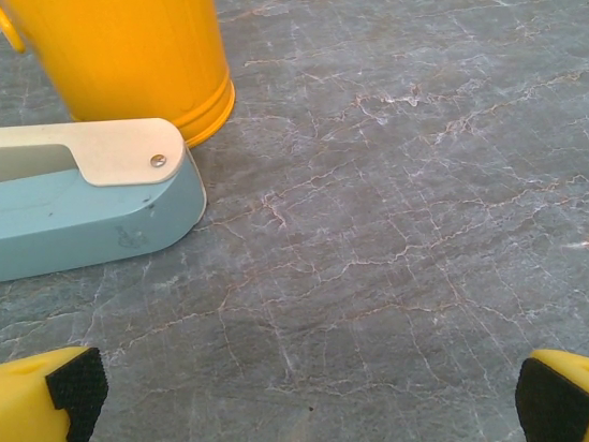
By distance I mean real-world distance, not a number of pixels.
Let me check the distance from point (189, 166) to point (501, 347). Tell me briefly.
14.5 centimeters
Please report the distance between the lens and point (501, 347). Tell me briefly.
It's 15.9 centimeters away.
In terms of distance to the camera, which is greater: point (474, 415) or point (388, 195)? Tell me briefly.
The farther one is point (388, 195).
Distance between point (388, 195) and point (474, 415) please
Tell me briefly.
Roughly 10.1 centimeters.
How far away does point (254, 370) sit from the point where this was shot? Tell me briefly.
Approximately 16.0 centimeters.
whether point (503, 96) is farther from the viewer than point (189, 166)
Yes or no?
Yes
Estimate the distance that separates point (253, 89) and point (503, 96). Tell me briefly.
Close to 15.0 centimeters.
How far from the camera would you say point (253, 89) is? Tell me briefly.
Around 25.9 centimeters.
